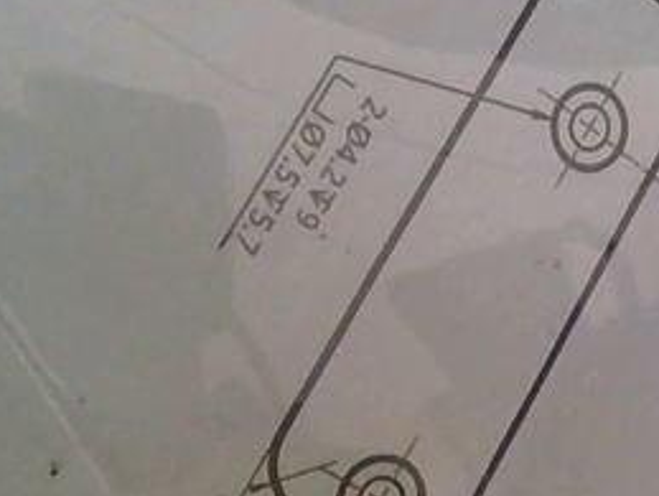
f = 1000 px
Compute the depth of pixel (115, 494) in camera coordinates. 3.3 in
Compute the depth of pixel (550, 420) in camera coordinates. 3.7 in
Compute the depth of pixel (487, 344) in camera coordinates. 3.6 in
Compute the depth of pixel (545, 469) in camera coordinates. 3.7 in
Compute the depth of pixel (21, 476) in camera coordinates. 3.3 in
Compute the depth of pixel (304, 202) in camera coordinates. 3.5 in
